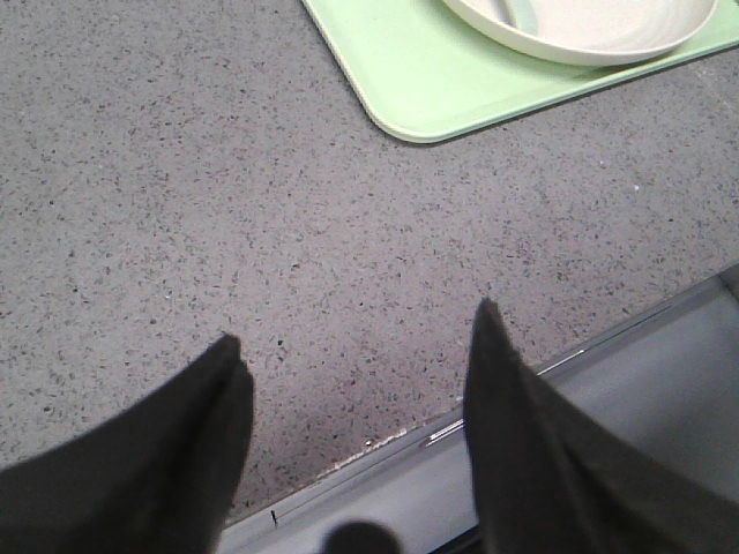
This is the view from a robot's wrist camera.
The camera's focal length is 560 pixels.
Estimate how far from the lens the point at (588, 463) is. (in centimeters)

~7.5 centimeters

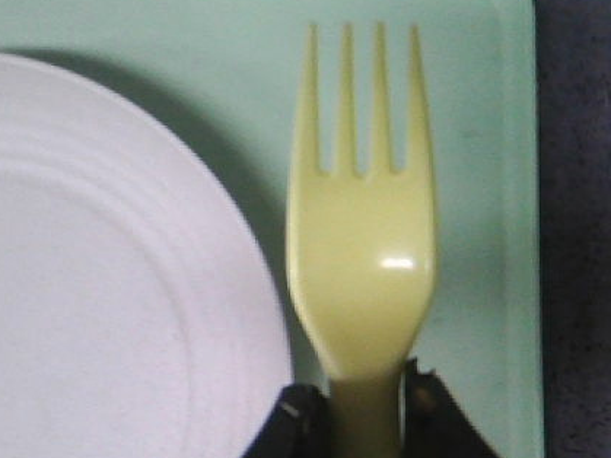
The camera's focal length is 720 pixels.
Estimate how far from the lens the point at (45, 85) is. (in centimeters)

~24.0 centimeters

